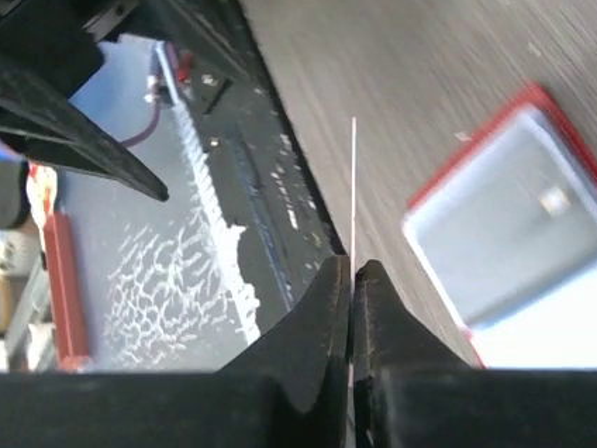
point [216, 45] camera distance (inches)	9.9
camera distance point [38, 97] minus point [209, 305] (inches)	-11.9
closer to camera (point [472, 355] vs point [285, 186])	point [472, 355]
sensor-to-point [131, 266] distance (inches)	26.5
